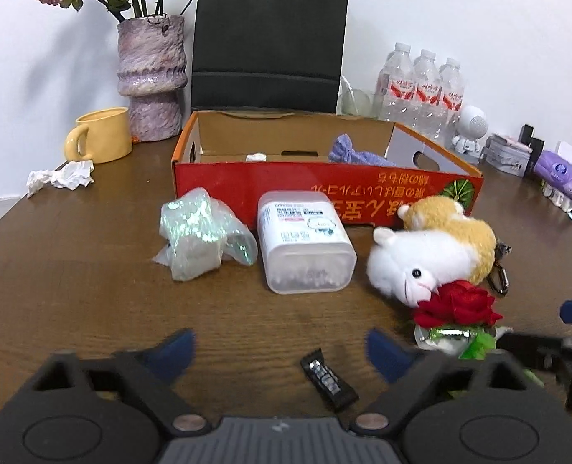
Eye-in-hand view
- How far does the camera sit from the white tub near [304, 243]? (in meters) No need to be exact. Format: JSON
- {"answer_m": 0.21}
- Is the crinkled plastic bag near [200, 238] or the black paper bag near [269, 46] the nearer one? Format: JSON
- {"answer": "crinkled plastic bag"}
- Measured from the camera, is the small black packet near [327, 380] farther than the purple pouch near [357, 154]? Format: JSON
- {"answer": false}
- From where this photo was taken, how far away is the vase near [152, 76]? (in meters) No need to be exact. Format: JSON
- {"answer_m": 0.45}
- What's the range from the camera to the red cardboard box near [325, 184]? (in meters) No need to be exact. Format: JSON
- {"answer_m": 0.27}
